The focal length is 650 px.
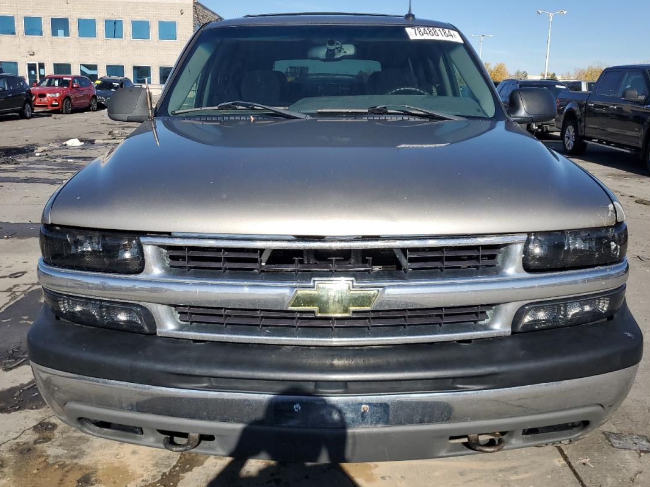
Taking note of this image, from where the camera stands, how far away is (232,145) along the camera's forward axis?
8.36ft

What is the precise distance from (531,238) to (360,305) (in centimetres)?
60

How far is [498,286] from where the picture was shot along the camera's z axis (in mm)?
2064

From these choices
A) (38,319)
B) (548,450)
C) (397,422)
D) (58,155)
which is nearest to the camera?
(397,422)

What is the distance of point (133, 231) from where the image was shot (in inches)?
82.4

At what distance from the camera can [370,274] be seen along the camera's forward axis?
2049mm

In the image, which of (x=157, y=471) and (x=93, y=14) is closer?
(x=157, y=471)

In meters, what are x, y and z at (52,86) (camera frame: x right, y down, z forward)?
(-11.67, -6.73, 27.94)

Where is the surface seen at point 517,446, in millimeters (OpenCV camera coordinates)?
(623, 659, 2130)

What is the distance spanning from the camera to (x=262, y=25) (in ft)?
12.3

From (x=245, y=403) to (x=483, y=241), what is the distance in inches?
34.9

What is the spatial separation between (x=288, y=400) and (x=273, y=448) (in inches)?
7.3

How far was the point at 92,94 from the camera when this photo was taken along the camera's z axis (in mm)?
30325

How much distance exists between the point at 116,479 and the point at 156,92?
2.14 meters

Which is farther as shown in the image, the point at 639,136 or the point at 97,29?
the point at 97,29

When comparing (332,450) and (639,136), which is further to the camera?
(639,136)

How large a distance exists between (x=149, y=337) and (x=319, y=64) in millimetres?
2016

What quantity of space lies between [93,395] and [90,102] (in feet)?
100

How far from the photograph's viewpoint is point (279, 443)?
6.57 feet

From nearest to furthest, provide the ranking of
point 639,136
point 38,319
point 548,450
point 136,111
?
1. point 38,319
2. point 548,450
3. point 136,111
4. point 639,136

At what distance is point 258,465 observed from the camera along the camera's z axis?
269 centimetres

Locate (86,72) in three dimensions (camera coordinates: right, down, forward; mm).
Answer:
(-19823, -14236, 54233)

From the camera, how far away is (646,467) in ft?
8.95
